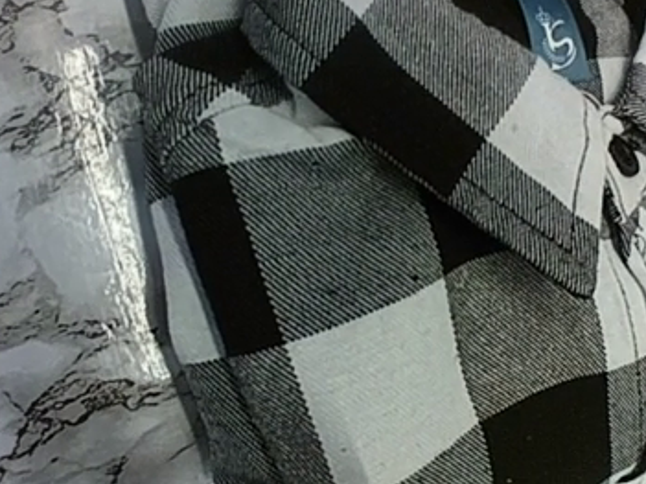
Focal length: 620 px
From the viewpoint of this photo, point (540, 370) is 5.4 inches away.
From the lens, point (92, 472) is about 5.7 inches away.
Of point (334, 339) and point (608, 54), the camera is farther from point (608, 54).
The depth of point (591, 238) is 5.1 inches.
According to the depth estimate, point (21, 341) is 5.5 inches from the camera.
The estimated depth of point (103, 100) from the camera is 5.9 inches.
